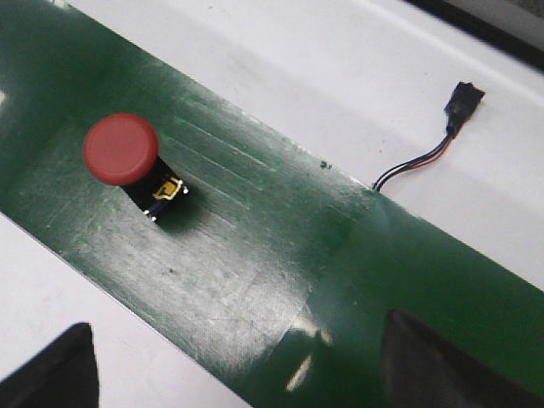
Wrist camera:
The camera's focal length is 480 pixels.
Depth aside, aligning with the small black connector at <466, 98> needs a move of 0.166 m to the right and 0.032 m up.
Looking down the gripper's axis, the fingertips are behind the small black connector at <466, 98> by 0.271 m.
